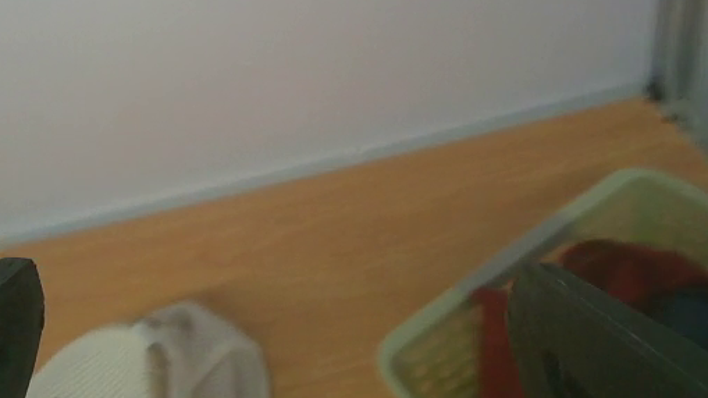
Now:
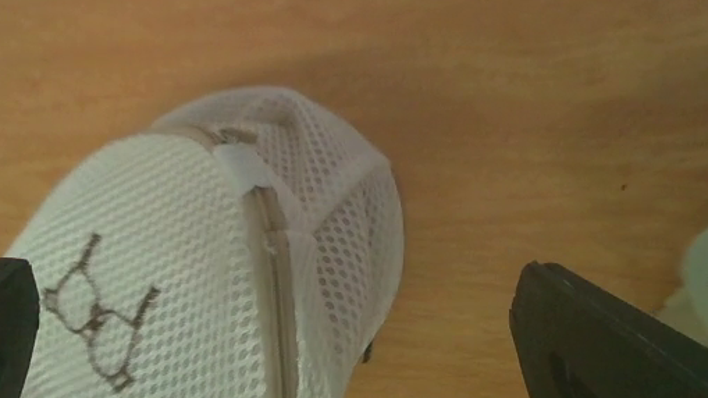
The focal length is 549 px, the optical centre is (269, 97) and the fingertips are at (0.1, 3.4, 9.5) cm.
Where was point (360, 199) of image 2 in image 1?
[227, 369]
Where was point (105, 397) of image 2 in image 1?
out of view
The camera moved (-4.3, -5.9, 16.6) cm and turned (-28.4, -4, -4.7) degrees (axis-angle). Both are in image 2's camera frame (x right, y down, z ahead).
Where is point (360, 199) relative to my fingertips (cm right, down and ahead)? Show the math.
In image 1: (227, 369)
Lens distortion: small
Without the rotation = (227, 369) rotated by (28.4, 4, 4.7) degrees = (259, 75)
Parallax in y = 75 − 199 = -124 px
Pixels from centre = 75 − 97 = -22 px
Depth = (focal length × move down − pixels from centre × move ahead) ÷ parallax = (549 × (-5.9) − (-22) × 16.6) ÷ (-124) = (-3239.1 − (-365.2)) ÷ (-124) = -2873.9 ÷ (-124) = 23.2 cm
Right of the camera = (x − centre x) × depth ÷ focal length = (360 − 269) × 23.2 ÷ 549 = 3.8 cm
Down from the camera = (y − centre y) × depth ÷ focal length = (199 − 97) × 23.2 ÷ 549 = 4.3 cm
Offset = (right, down, depth) − fingertips = (3.8, 4.3, 23.2) − (0.1, 3.4, 9.5) = (3.7, 0.9, 13.7) cm
Between the fingers? no
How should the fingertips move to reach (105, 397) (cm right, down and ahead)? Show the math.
In image 1: out of view, so can't triangulate
Depth by eye ≈ 18.7 cm
Right of the camera = (x − centre x) × depth ÷ focal length = (105 − 269) × 18.7 ÷ 549 = -5.6 cm
Down from the camera = (y − centre y) × depth ÷ focal length = (397 − 97) × 18.7 ÷ 549 = 10.2 cm
Offset = (right, down, depth) − fingertips = (-5.6, 10.2, 18.7) − (0.1, 3.4, 9.5) = (-5.7, 6.8, 9.2) cm
Between the fingers? no
